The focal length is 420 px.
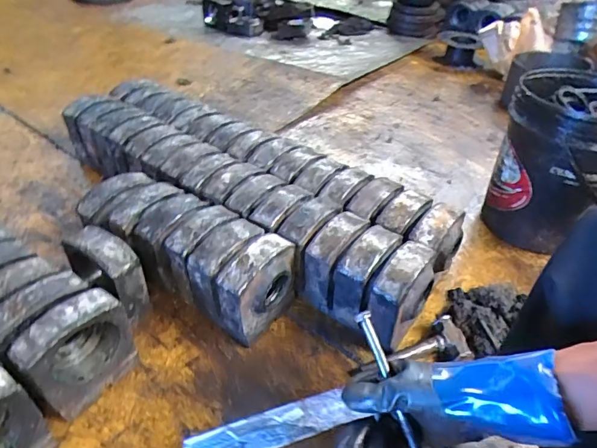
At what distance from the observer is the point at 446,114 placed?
1848 mm

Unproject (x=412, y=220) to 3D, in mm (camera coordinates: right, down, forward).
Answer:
(246, -8, 907)

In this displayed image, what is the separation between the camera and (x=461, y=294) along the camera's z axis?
0.953 m

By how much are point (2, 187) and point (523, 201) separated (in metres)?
1.442

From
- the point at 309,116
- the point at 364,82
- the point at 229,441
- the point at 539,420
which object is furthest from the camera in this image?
the point at 364,82

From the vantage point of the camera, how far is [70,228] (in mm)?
1129

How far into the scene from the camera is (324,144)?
5.131ft

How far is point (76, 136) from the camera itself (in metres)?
1.316

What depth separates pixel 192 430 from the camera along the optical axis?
0.733m

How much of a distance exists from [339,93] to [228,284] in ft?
4.783

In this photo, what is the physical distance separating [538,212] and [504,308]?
11.54 inches

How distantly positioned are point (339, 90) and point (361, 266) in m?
1.392

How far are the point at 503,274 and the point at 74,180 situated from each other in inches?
49.83

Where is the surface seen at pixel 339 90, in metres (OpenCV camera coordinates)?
(0.195, -0.632, 1.995)

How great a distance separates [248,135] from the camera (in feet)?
3.933

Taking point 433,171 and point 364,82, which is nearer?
point 433,171

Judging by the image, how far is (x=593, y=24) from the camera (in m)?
2.048

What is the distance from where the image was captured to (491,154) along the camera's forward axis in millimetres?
1535

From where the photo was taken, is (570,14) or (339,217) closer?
(339,217)

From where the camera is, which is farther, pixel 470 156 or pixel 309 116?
pixel 309 116

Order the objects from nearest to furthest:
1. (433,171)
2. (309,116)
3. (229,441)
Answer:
(229,441) < (433,171) < (309,116)

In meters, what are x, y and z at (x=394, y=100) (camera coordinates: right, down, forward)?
(0.440, -0.568, 1.944)

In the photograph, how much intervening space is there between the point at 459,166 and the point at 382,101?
0.617 m
